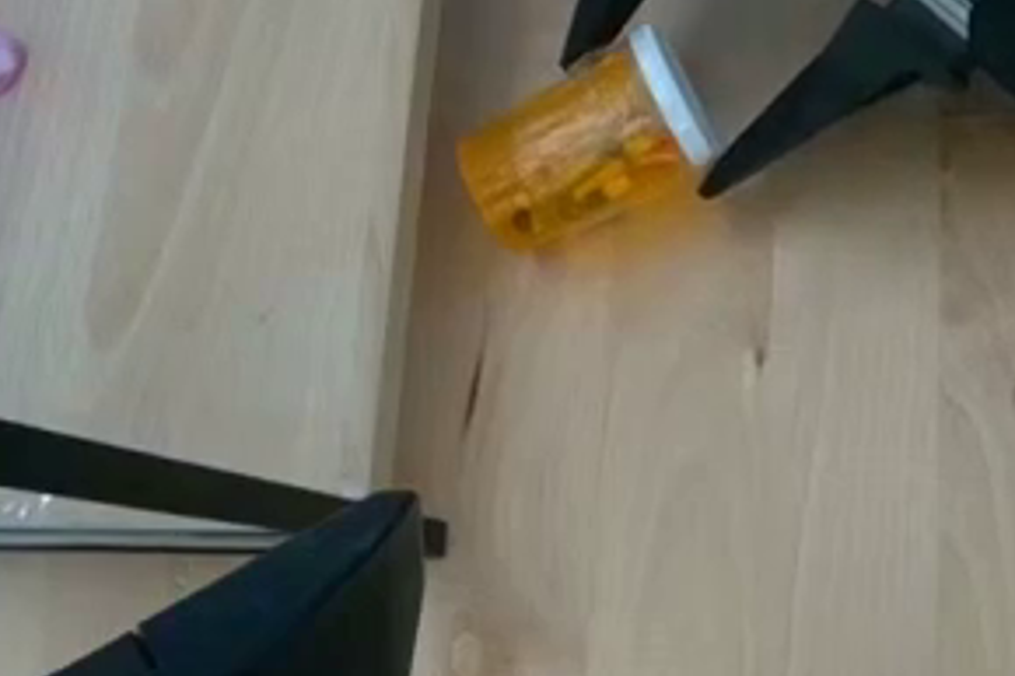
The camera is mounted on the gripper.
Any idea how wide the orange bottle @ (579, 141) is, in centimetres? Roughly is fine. 4
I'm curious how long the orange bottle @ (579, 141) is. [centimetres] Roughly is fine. 7
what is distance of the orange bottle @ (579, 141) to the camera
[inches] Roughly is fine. 12
